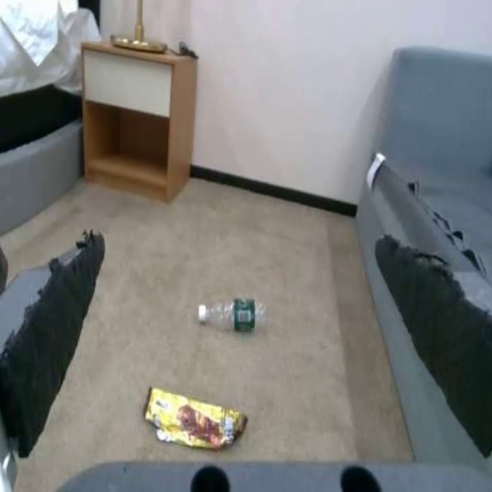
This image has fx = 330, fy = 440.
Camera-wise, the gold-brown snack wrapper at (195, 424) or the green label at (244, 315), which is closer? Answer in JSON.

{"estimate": "gold-brown snack wrapper"}

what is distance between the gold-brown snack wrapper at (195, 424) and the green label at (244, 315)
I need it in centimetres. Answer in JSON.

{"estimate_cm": 27.6}

